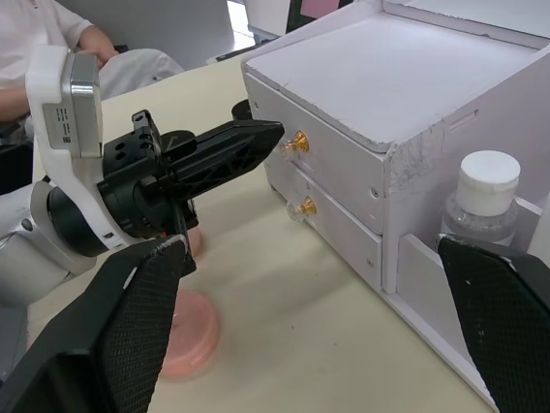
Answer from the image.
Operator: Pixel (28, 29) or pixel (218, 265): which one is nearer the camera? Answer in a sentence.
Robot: Of pixel (28, 29) and pixel (218, 265), the camera is closer to pixel (218, 265).
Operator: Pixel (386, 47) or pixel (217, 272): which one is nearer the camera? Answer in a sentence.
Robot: Of pixel (386, 47) and pixel (217, 272), the camera is closer to pixel (386, 47).
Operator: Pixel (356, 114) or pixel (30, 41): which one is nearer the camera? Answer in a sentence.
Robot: Of pixel (356, 114) and pixel (30, 41), the camera is closer to pixel (356, 114).
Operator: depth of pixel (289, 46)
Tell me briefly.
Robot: The camera depth at pixel (289, 46) is 27.8 centimetres.
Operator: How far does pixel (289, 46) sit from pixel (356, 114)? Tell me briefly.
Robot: The estimated distance from pixel (289, 46) to pixel (356, 114) is 11.7 centimetres.
